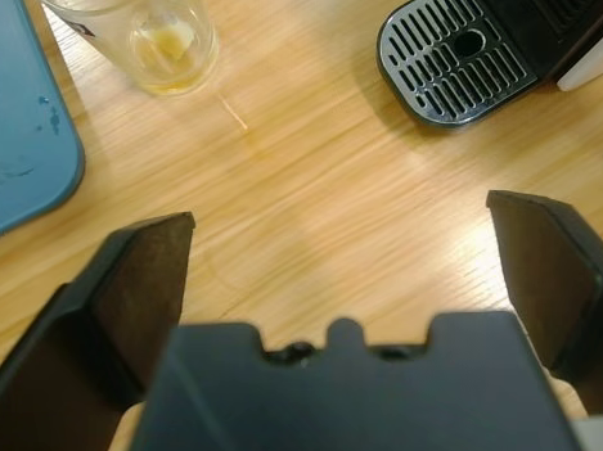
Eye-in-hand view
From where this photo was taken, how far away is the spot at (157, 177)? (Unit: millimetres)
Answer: 257 millimetres
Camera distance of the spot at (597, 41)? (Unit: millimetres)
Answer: 183 millimetres
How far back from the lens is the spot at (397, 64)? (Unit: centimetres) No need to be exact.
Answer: 23 centimetres
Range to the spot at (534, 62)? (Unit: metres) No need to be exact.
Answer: 0.21 metres
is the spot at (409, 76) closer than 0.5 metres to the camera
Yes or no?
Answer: Yes
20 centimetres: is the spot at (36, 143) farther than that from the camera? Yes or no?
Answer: Yes
